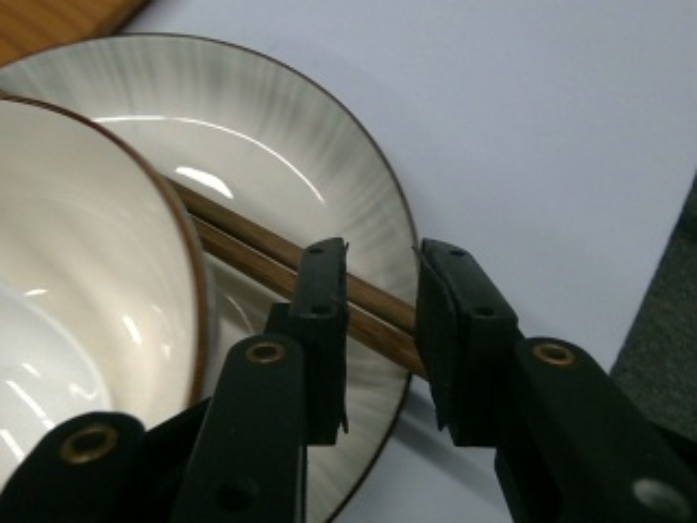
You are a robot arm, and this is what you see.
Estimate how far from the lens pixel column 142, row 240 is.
13.0cm.
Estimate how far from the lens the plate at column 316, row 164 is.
16.2cm.
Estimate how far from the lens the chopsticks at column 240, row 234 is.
14.8cm.
